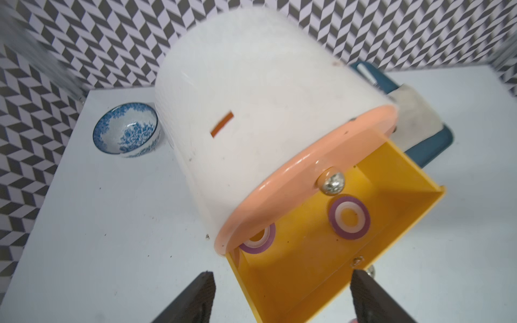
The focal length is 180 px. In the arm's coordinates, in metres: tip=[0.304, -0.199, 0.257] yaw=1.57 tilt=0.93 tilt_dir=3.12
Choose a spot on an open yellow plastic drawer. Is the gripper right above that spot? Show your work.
Open yellow plastic drawer: at (308, 252)
Where the gripper would land: (268, 270)
Offset right in the image ≈ 0.052 m
Offset up in the image ≈ 0.021 m
Image right, in the arm's axes = (cos(yaw), sin(yaw)) = (cos(1.57), sin(1.57)) = (0.001, 1.000)
Image up, in the arm's axes = (-sin(yaw), cos(yaw)) = (-1.000, 0.001)
Move = offset right · image right + offset up · image up = 0.052 · (0.001, 1.000) + 0.021 · (-1.000, 0.001) = (-0.021, 0.052) m
Goal = tip + move = (0.304, -0.199) + (-0.021, 0.052) = (0.283, -0.147) m
Length of the move = √((-0.021)² + 0.052²) = 0.056 m
Lined up (within 0.02 m)? 0.056 ≥ 0.02, so no
